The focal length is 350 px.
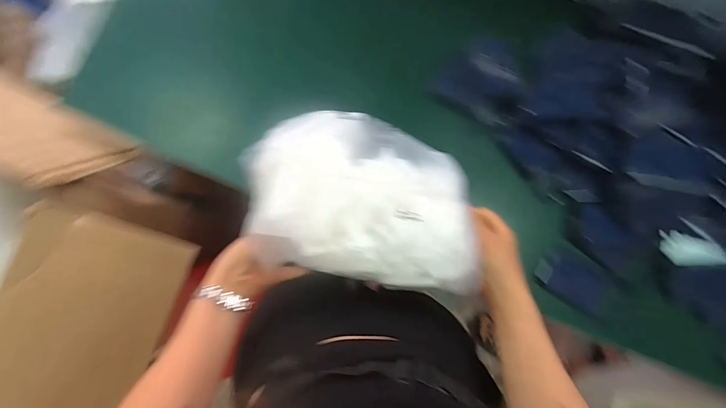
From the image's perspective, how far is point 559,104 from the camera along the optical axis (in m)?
0.573

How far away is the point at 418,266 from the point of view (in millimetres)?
406

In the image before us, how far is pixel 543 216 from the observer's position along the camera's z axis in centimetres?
60.8

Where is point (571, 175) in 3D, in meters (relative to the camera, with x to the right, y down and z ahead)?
(0.356, -0.049, 0.597)

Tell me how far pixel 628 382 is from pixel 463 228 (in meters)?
0.747

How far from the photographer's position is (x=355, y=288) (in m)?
0.568

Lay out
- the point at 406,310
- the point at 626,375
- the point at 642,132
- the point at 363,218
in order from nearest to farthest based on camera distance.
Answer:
the point at 363,218 → the point at 406,310 → the point at 642,132 → the point at 626,375

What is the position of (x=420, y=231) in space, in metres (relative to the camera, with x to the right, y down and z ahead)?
(0.066, 0.031, 0.402)

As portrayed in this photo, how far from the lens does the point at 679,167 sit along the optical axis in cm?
58.9

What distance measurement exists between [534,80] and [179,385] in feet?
2.188

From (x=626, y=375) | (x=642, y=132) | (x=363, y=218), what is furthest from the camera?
(x=626, y=375)

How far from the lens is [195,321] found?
38.6cm

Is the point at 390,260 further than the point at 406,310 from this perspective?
No

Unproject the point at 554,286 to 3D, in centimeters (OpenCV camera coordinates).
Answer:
(32.7, 14.2, 59.9)

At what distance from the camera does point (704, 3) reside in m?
0.547

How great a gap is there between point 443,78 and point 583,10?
25.6cm

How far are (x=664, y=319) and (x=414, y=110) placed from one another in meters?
0.601

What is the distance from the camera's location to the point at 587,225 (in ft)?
1.974

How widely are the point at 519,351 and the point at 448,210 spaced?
0.580 feet

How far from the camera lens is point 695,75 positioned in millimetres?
567

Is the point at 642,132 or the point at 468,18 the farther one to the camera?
the point at 468,18

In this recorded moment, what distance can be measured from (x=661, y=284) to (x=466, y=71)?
1.673ft

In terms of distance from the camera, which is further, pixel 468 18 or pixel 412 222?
pixel 468 18
